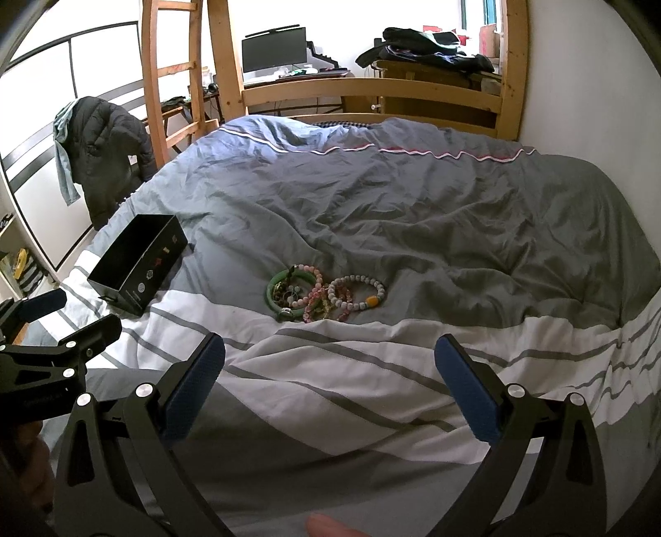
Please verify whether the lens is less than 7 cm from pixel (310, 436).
no
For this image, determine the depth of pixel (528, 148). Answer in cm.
around 48.0 cm
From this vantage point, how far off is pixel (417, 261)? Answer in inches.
around 12.4 in
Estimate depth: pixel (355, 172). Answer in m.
around 0.491 m
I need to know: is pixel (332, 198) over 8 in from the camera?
yes
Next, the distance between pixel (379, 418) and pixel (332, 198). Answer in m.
around 0.355 m
